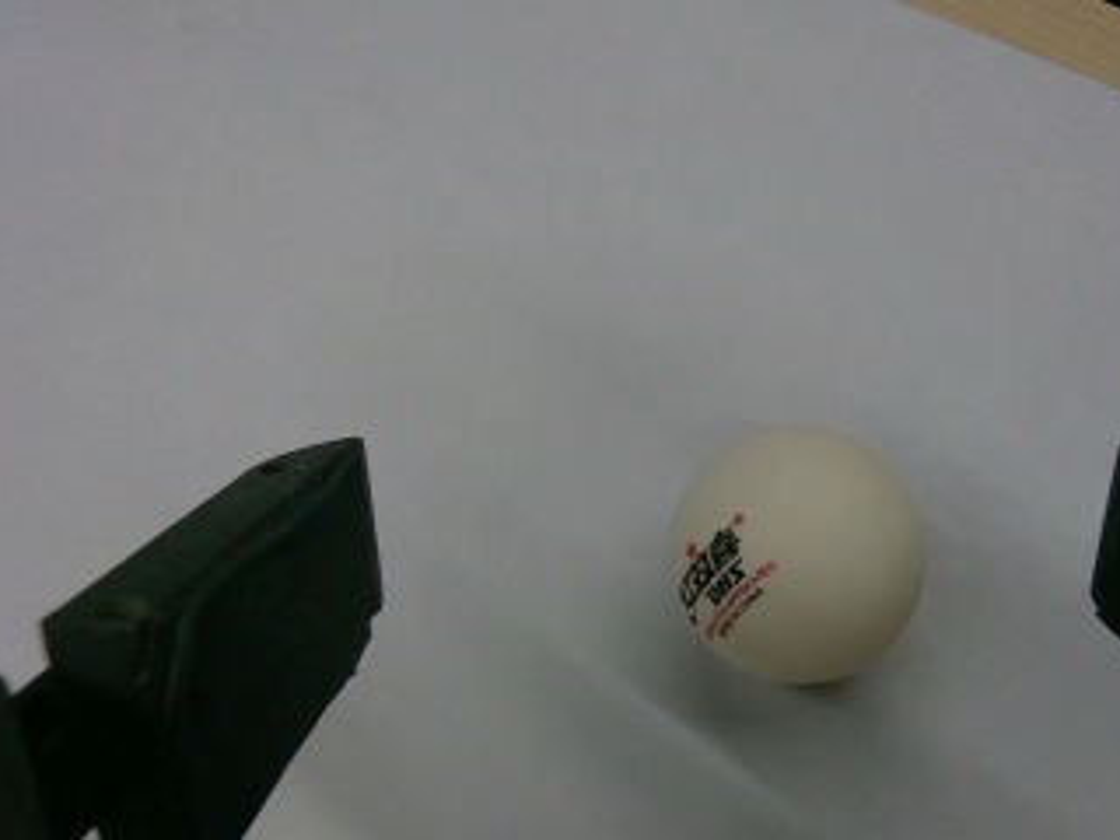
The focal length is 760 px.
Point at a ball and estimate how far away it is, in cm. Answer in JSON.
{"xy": [796, 551], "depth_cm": 10.4}
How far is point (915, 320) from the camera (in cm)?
17.2
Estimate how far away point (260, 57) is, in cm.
20.7
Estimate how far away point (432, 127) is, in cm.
19.6
